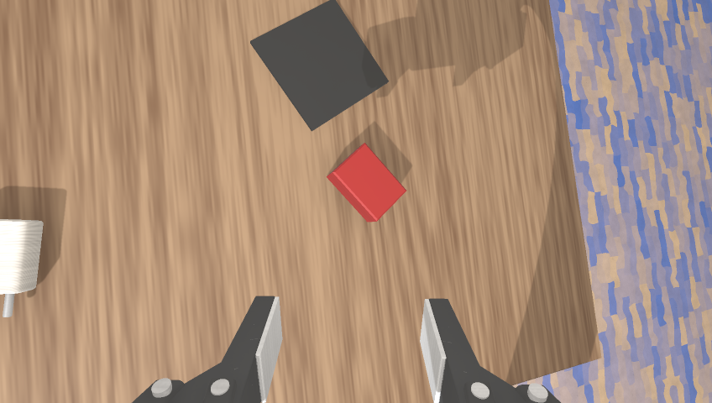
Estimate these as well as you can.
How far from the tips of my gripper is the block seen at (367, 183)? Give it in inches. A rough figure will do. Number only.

6

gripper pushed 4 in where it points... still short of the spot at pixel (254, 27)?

yes

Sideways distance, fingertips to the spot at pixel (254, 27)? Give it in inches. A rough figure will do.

left by 3

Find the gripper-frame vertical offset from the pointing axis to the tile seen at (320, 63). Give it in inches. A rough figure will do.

up by 3

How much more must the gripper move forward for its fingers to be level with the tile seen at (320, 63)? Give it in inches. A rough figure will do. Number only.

9

